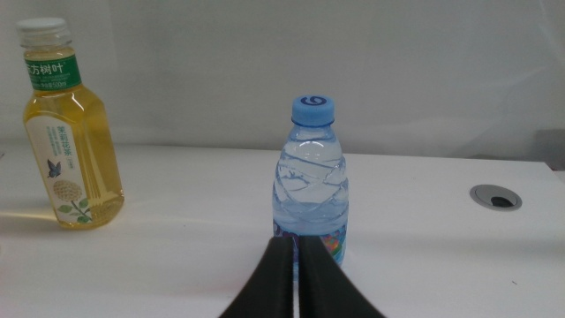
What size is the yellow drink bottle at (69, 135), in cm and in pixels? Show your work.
Physical span ≈ 20.7 cm
Edge pixels: (40, 18), (92, 227)
Apparent span = sqrt((92 - 40)^2 + (227 - 18)^2) = 215 px
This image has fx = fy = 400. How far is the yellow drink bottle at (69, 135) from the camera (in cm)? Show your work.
Distance = focal length * physical span / apparent span = 400 * 20.7 / 215 = 38.5 cm
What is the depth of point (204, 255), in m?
0.39
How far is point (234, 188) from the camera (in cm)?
49.9
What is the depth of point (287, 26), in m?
0.52
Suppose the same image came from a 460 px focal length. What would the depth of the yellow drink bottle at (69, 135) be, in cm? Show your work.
Distance = focal length * physical span / apparent span = 460 * 20.7 / 215 = 44.3 cm
